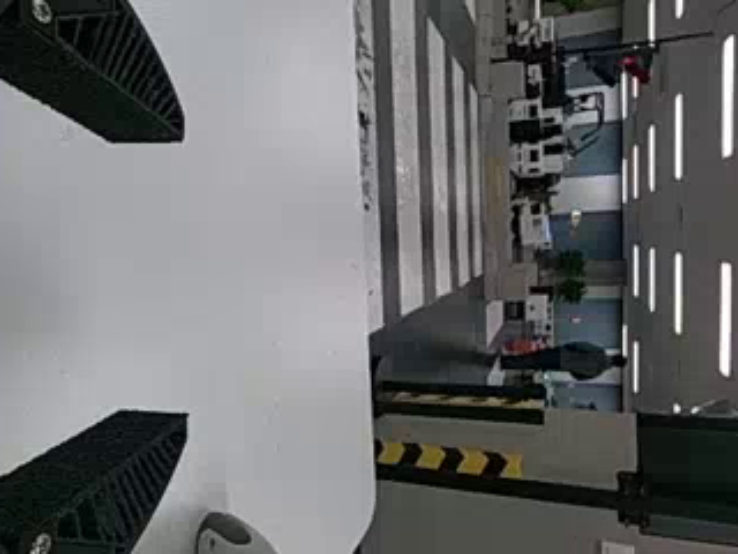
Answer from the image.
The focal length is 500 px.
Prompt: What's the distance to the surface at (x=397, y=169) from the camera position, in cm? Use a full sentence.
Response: In this image, the depth of the surface at (x=397, y=169) is roughly 315.0 centimeters.

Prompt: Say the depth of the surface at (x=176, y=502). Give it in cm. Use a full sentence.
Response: In this image, the depth of the surface at (x=176, y=502) is roughly 31.3 centimeters.

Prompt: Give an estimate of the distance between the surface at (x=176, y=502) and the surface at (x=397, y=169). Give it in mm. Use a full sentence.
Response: The vector from the surface at (x=176, y=502) to the surface at (x=397, y=169) has a length of 2967 millimeters.

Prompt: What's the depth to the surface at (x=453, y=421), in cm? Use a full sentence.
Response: The surface at (x=453, y=421) is at a depth of 266.3 centimeters.

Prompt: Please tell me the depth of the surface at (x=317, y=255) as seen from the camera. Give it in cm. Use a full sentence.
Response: The surface at (x=317, y=255) has a depth from the camera of 49.5 centimeters.

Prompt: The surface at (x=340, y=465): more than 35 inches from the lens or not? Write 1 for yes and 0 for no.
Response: 0

